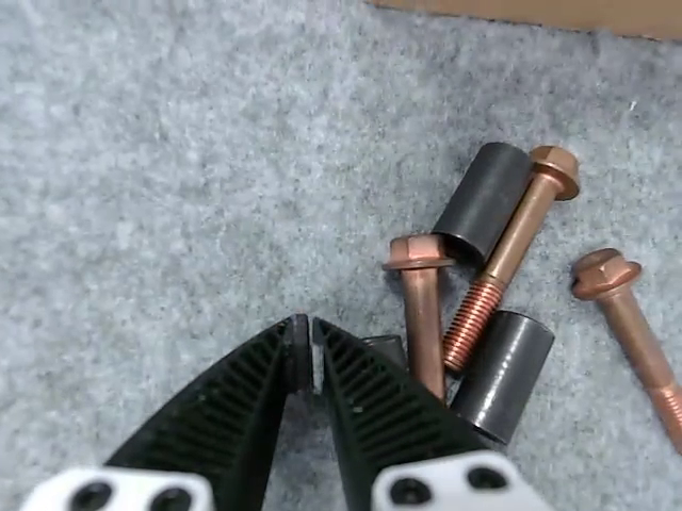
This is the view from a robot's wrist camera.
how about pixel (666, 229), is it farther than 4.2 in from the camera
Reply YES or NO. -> YES
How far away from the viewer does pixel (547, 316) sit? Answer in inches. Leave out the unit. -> 5.7
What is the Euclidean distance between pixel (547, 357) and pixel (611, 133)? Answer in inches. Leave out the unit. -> 3.1
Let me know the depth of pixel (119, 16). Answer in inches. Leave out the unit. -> 5.2
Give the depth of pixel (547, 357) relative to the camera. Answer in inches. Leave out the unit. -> 5.6
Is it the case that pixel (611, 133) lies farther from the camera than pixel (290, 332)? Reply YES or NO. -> YES
